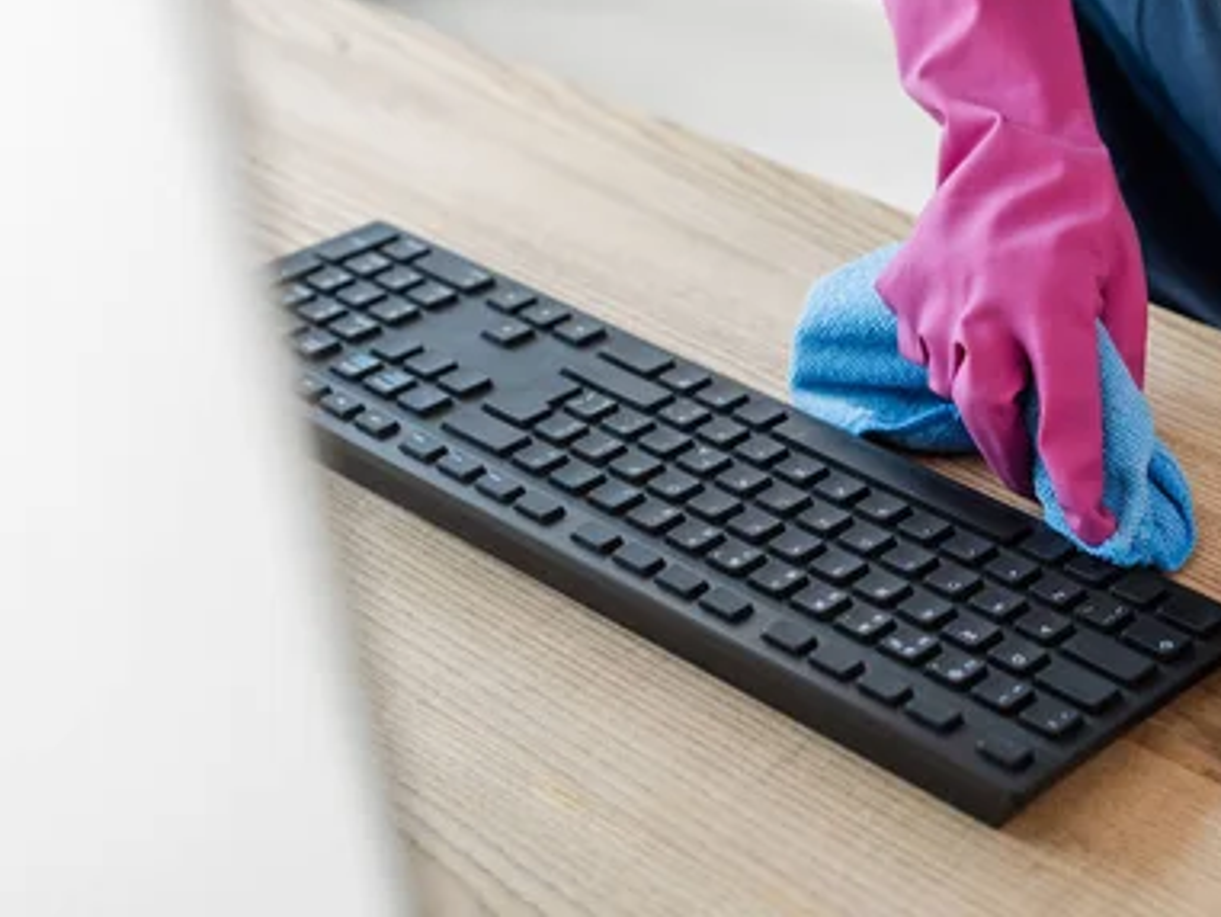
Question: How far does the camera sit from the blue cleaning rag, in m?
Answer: 1.23 metres

